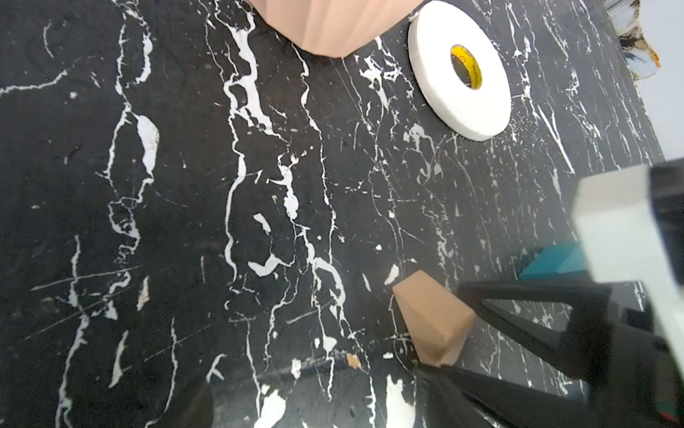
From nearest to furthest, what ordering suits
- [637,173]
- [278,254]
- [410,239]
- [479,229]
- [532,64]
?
[637,173]
[278,254]
[410,239]
[479,229]
[532,64]

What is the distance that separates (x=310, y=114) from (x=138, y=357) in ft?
0.477

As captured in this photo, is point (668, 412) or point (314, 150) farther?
point (314, 150)

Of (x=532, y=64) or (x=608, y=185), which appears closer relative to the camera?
(x=608, y=185)

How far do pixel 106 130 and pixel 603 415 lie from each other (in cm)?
22.1

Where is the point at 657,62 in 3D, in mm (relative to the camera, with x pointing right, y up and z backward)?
(546, 247, -609)

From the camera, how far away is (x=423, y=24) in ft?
0.897

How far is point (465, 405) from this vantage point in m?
0.084

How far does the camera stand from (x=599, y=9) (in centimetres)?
60.1

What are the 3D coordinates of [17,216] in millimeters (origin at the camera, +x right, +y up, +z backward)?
(-121, -1, -116)

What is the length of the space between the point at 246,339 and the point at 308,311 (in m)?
0.034

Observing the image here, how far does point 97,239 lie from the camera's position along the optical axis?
0.128 m

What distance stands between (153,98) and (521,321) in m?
0.230

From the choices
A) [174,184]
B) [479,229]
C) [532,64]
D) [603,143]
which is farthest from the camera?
[603,143]

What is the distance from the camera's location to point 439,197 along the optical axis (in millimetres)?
248

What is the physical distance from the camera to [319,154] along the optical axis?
199 mm

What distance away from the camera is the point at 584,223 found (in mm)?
103

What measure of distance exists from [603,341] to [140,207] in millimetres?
228

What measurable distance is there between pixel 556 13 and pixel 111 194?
1.909 ft

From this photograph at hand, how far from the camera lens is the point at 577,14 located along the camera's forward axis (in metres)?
0.528

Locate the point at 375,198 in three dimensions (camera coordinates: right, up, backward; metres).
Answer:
(0.020, 0.010, -0.215)

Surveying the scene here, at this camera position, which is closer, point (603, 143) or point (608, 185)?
point (608, 185)

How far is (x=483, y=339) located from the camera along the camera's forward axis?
23.7cm
